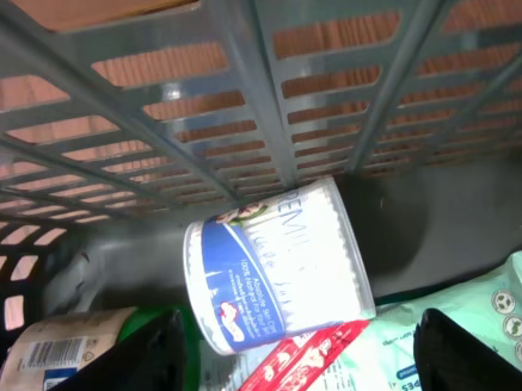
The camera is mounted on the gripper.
Looking at the image, how far left or right of the fingertips is the green pack?
(A) right 11.9 centimetres
(B) left 11.9 centimetres
=> (A) right 11.9 centimetres
How much more must the gripper move forward for its fingers to be level with the green pack?
(A) 21.3 centimetres
(B) 42.3 centimetres
(C) 10.8 centimetres
(D) 5.4 centimetres
=> (C) 10.8 centimetres
